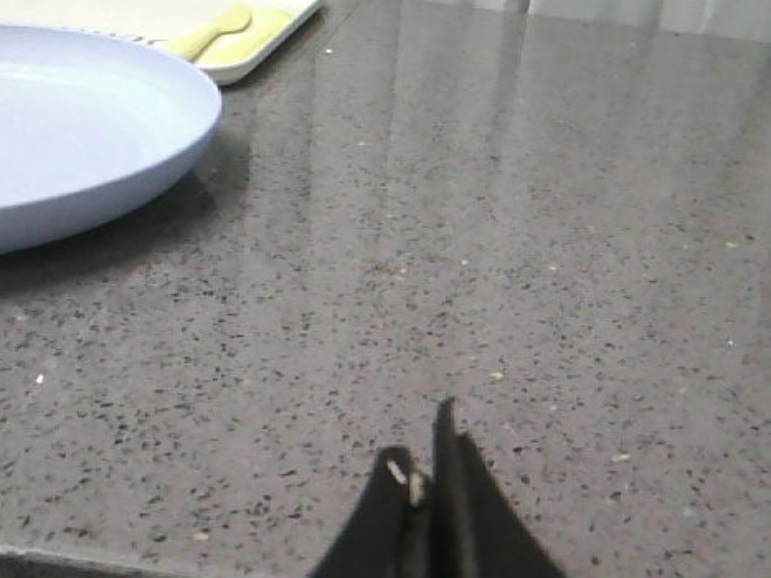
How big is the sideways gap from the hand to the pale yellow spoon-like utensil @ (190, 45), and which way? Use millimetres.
Left by 143 millimetres.
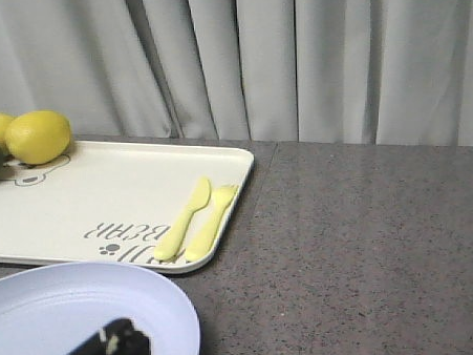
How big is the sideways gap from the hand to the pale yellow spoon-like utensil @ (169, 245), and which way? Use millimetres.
Left by 138 millimetres.
